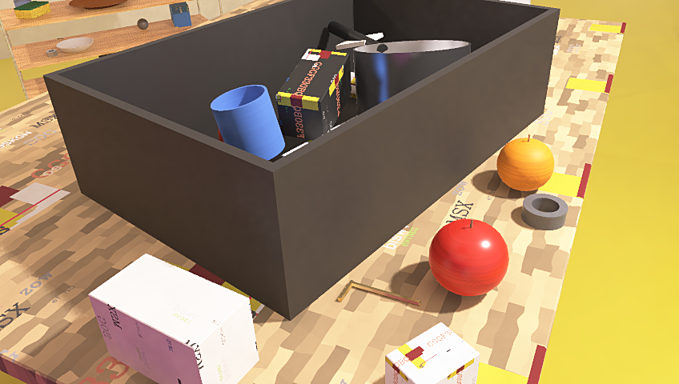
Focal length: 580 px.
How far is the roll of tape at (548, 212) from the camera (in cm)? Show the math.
Real size ≈ 5.0 cm
Edge pixels: (522, 207), (566, 216)
Apparent size = √((566 − 522)² + (216 − 207)²) = 45 px
Depth = focal length × real size / apparent size = 580 × 5.0 / 45 = 64.4 cm
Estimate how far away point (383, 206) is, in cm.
64.1
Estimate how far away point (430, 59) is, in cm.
76.5
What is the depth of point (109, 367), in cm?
52.9
